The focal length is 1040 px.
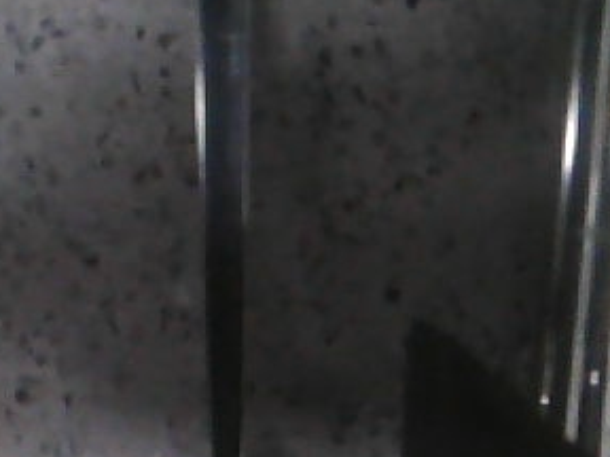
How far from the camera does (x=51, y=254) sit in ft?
0.48

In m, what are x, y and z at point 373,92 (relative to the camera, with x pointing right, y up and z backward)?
(0.010, 0.019, -0.146)

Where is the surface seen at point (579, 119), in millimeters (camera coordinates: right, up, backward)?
(38, 15, -151)

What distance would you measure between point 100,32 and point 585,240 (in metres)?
0.07

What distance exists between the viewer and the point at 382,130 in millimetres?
147

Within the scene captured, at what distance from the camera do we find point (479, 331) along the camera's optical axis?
15.7 centimetres

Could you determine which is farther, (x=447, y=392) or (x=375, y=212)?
(x=375, y=212)

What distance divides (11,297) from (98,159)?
0.93 inches

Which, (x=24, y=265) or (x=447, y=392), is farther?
(x=24, y=265)

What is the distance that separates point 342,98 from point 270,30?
14mm

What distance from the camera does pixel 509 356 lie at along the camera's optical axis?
15.9 centimetres

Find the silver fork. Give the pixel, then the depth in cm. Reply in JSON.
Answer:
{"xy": [225, 202], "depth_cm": 14.6}

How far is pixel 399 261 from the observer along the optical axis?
6.01 inches

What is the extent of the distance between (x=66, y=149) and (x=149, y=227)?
16 mm

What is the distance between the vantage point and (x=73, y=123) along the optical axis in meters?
0.14

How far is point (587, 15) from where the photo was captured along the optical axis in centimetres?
14.7

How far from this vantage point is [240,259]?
0.487 ft
